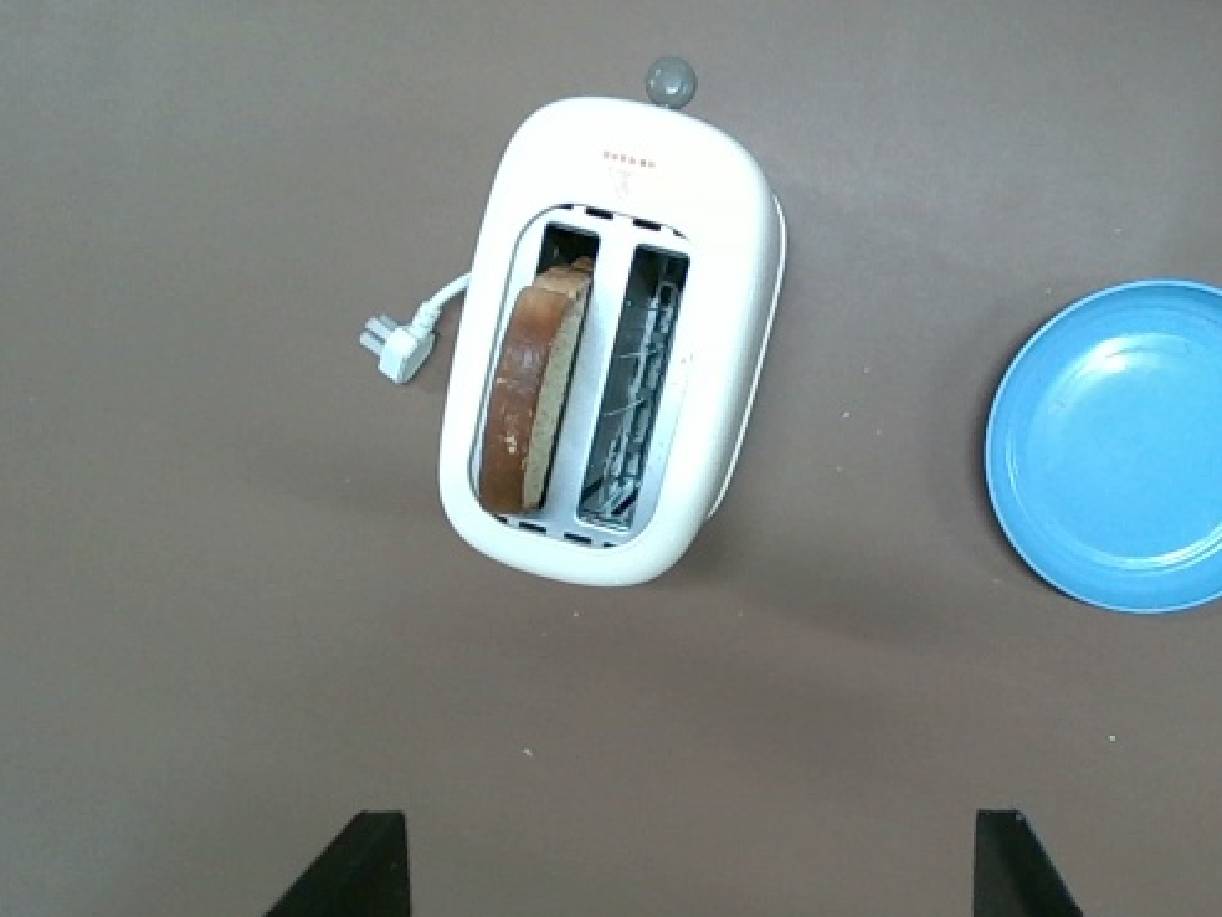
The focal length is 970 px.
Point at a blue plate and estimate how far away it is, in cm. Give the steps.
Location: (1153, 438)
Opposite edges: (1154, 282), (1154, 610)
Apparent size = 610 - 282 = 328 px
Real size ≈ 19.6 cm
Distance = focal length · real size / apparent size = 970 · 19.6 / 328 = 58.0 cm
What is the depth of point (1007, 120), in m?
0.564
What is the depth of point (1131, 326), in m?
0.566
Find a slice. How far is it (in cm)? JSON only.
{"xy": [530, 388], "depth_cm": 37.8}
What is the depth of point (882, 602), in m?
0.610
